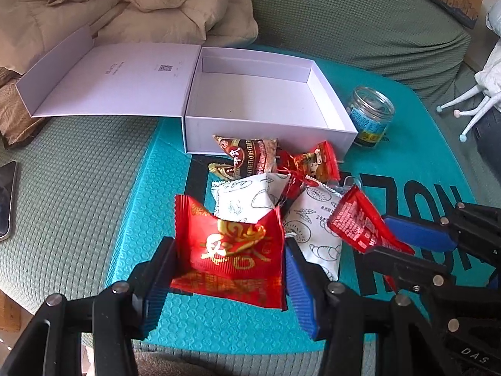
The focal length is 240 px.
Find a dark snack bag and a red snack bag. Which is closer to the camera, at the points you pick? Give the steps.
Dark snack bag: pixel (252, 156), depth: about 23.9 cm
Red snack bag: pixel (233, 260), depth: about 9.8 cm
Compare the depths: 9.8 < 23.9
Closer: red snack bag
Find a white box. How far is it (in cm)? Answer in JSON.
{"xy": [227, 92], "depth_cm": 38.5}
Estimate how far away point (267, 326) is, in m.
0.18
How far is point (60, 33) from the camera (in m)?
0.27
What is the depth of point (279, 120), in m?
0.35
